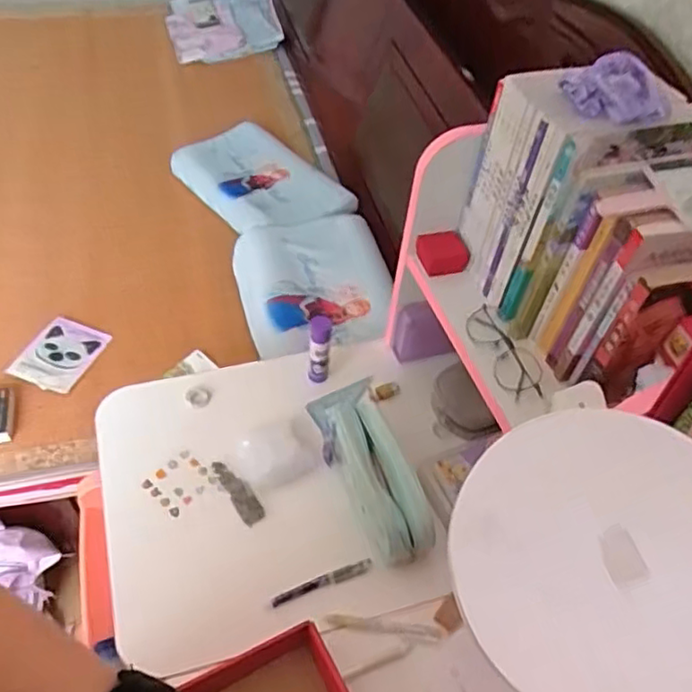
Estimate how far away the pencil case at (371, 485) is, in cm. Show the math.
Edges: (334, 390), (415, 560)
Real span across the view ≈ 24.3 cm
Apparent span = √((415 − 334)² + (560 − 390)²) = 188 px
Focal length ≈ 640 px
Depth = focal length × real span ÷ apparent span = 640 × 24.3 ÷ 188 = 82.7 cm
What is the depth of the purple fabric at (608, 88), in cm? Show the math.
Edges: (559, 88), (663, 88)
Real span across the view ≈ 9.8 cm
Apparent span = 663 − 559 = 104 px
Depth = focal length × real span ÷ apparent span = 640 × 9.8 ÷ 104 = 60.3 cm
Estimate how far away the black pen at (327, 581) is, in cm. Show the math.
Edges: (271, 603), (371, 563)
Real span across the view ≈ 12.5 cm
Apparent span = √((371 − 271)² + (603 − 563)²) = 108 px
Depth = focal length × real span ÷ apparent span = 640 × 12.5 ÷ 108 = 74.1 cm
